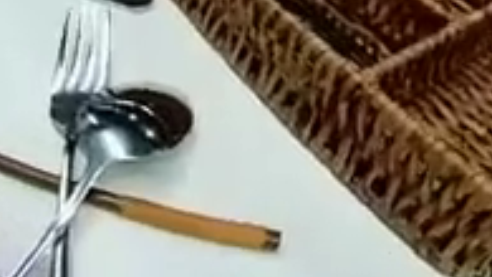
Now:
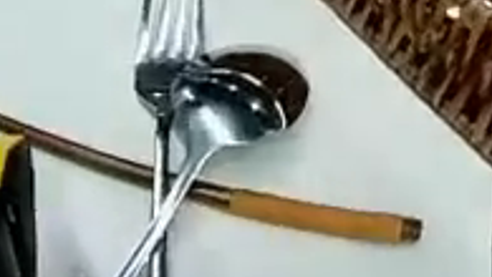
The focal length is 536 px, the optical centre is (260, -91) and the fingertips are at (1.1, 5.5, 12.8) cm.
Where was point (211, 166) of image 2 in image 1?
[107, 177]
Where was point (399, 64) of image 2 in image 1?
[275, 104]
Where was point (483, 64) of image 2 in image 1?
[338, 105]
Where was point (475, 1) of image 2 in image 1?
[328, 53]
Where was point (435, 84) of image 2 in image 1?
[303, 121]
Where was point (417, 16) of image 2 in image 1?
[286, 64]
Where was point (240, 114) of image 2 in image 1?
[134, 137]
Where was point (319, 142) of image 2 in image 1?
[199, 163]
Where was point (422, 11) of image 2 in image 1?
[290, 60]
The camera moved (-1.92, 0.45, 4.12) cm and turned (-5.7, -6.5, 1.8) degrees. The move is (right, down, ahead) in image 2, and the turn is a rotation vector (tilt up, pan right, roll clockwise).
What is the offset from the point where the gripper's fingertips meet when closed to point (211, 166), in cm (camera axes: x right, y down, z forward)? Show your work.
Match in image 1: (107, 177)
Lens distortion: too large to triangulate
Estimated depth ≈ 16.4 cm
Right of the camera ≈ -1.6 cm
Down from the camera ≈ 8.7 cm
Offset = (right, down, depth) - fingertips = (-1.6, 8.7, 16.4) - (1.1, 5.5, 12.8) = (-2.7, 3.2, 3.6) cm
If I closed now, would that point be between the fingertips? no
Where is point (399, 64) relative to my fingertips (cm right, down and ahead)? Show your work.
Match in image 1: (275, 104)
Lens distortion: too large to triangulate
Estimated depth ≈ 20.3 cm
Right of the camera ≈ 5.6 cm
Down from the camera ≈ 6.2 cm
Offset = (right, down, depth) - fingertips = (5.6, 6.2, 20.3) - (1.1, 5.5, 12.8) = (4.5, 0.7, 7.5) cm
If I closed now, would that point be between the fingertips? no
